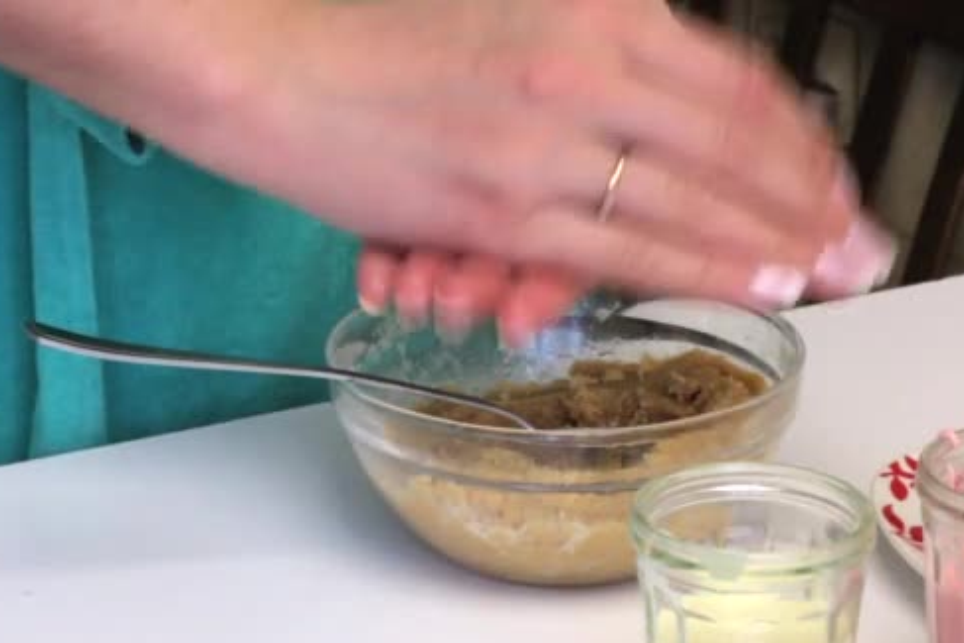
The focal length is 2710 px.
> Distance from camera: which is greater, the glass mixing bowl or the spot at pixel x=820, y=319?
The spot at pixel x=820, y=319 lies farther out.
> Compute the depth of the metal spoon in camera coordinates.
Roughly 0.894 metres.
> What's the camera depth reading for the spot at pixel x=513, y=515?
0.851 metres from the camera.
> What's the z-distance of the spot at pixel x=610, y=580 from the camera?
The camera is 0.860 metres from the spot at pixel x=610, y=580.
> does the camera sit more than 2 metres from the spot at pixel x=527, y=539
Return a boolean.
False
